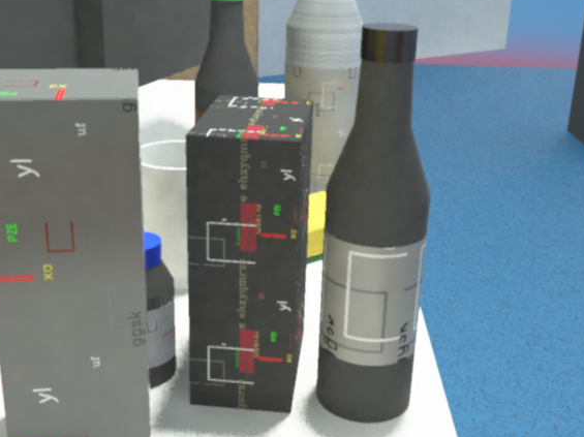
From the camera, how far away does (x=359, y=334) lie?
0.448 metres

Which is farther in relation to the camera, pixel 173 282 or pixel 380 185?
pixel 173 282

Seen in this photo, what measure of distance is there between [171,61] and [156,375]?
45.4 cm

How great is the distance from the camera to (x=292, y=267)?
1.440 feet

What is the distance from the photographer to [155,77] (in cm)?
82.5

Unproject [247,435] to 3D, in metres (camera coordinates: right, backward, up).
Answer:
(-0.026, -0.455, -0.126)

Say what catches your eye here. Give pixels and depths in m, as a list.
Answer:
- bottle [326,42]: 0.718 m
- box [247,250]: 0.438 m

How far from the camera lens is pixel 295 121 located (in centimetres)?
44.8

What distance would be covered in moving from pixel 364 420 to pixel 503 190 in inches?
93.95

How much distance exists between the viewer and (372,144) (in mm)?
419

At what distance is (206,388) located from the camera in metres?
0.474

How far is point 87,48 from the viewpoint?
0.680 meters

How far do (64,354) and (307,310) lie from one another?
0.246 m

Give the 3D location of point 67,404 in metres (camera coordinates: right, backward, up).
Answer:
(-0.115, -0.397, -0.095)

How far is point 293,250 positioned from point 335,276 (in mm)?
30

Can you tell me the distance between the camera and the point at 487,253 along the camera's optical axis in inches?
87.45
